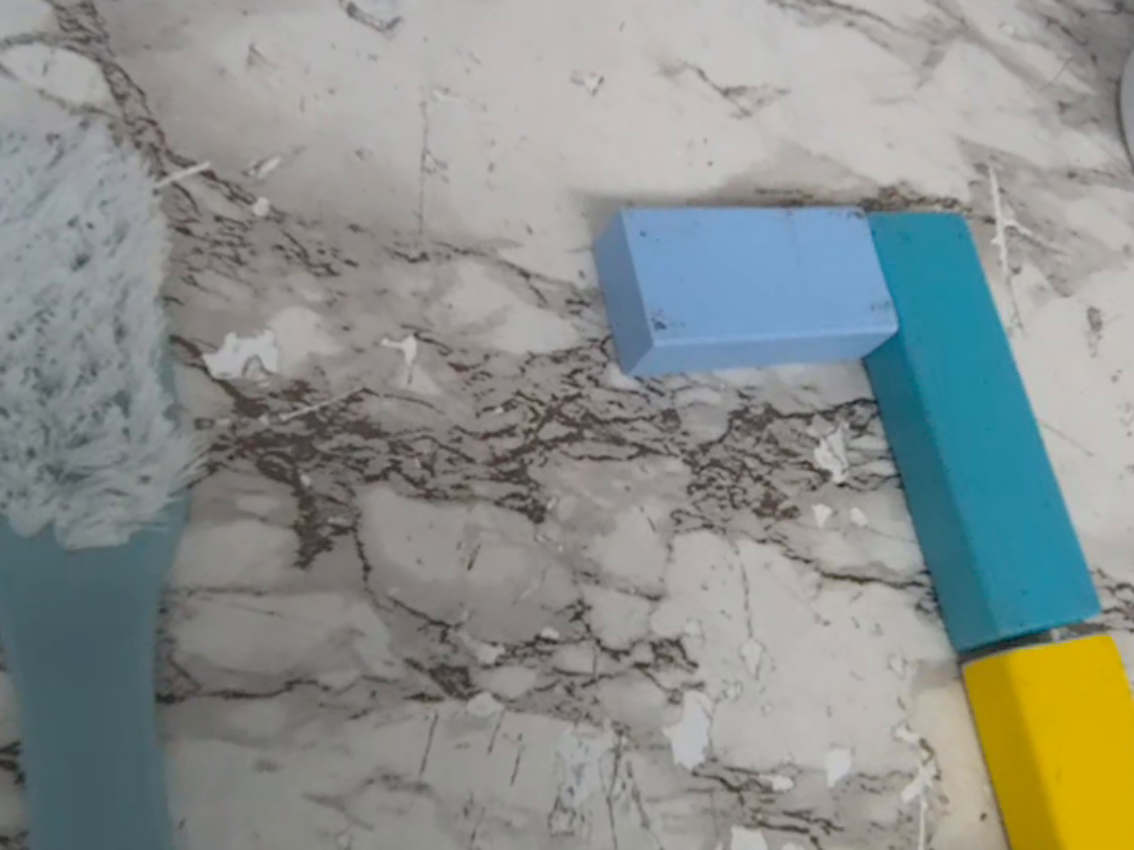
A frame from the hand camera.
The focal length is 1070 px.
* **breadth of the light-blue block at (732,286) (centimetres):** 3
